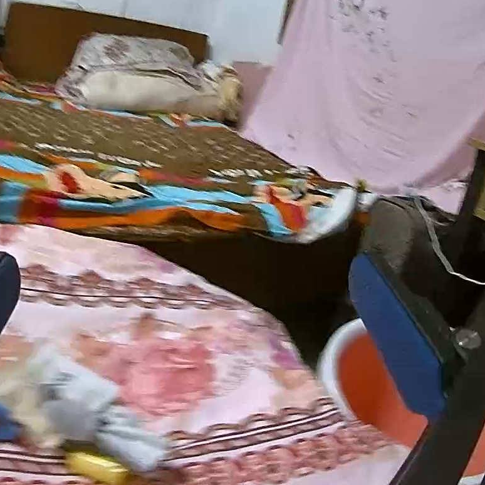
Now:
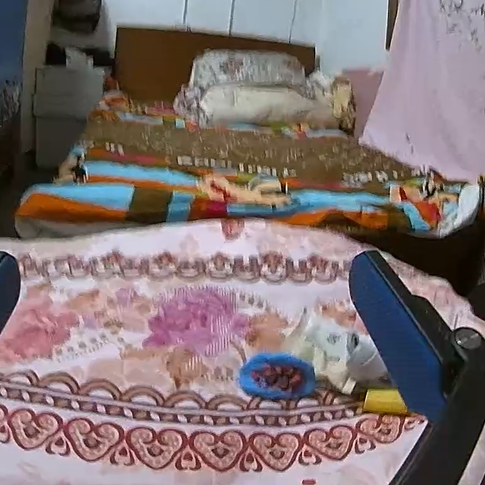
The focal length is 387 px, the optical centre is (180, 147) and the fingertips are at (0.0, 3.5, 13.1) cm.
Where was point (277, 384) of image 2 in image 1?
out of view
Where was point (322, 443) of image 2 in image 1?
out of view
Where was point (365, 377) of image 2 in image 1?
[69, 435]
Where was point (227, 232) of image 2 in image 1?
[1, 237]
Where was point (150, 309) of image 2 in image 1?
out of view
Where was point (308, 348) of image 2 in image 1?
[19, 387]
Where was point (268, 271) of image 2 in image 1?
[27, 285]
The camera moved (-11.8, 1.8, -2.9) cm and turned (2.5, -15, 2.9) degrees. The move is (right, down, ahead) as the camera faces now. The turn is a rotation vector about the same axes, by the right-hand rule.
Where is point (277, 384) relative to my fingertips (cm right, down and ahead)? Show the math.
Match in image 1: out of view, so can't triangulate
Depth by eye ≈ 19.1 cm
Right of the camera ≈ 5.7 cm
Down from the camera ≈ 13.9 cm
From the fingertips = (right, down, depth) − fingertips = (5.7, 13.9, 19.1) − (0.0, 3.5, 13.1) = (5.7, 10.4, 6.0) cm
Between the fingers? no
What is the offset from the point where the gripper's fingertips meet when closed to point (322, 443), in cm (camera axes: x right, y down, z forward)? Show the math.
Match in image 1: out of view, so can't triangulate
Depth by eye ≈ 15.3 cm
Right of the camera ≈ 7.7 cm
Down from the camera ≈ 16.1 cm
From the fingertips = (right, down, depth) − fingertips = (7.7, 16.1, 15.3) − (0.0, 3.5, 13.1) = (7.7, 12.6, 2.2) cm
Between the fingers? no
